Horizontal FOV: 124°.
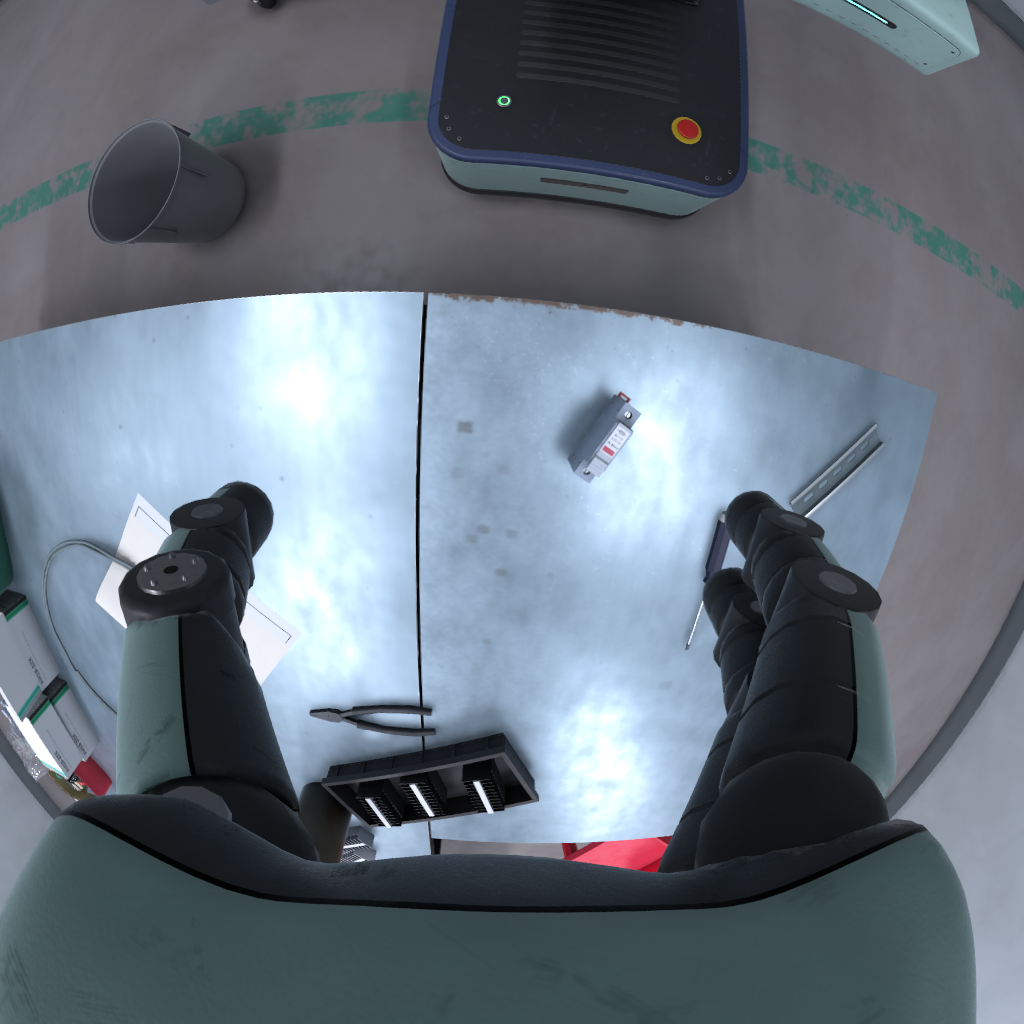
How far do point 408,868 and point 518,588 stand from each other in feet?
1.60

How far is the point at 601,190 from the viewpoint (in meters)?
0.63

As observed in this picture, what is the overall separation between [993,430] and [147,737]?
1837 millimetres

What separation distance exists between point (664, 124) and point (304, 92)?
741 mm

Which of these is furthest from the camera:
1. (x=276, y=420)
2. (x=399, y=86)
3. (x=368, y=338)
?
(x=399, y=86)

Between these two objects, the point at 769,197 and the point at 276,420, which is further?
the point at 769,197

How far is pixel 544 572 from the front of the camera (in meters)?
0.51

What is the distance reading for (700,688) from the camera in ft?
1.92

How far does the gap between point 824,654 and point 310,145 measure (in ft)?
3.62

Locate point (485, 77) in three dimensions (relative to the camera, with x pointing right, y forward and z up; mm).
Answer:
(-38, 478, 624)

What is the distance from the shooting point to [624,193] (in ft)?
2.06

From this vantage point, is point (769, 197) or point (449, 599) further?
point (769, 197)

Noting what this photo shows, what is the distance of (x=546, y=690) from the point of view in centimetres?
57.6

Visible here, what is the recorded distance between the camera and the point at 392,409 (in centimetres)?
43.7

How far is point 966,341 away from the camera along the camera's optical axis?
0.84m

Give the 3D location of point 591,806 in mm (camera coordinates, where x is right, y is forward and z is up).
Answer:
(135, 691, -500)

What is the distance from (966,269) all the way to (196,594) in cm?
164.3

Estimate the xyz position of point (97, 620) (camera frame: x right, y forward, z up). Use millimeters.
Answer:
(-668, 544, -175)

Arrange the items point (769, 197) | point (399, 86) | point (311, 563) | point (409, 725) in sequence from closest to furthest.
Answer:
point (311, 563) → point (409, 725) → point (399, 86) → point (769, 197)

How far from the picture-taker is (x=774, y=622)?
0.08 m

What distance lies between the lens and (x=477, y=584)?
51.2cm

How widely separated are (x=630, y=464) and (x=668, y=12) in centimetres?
74.9

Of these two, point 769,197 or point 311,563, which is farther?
point 769,197
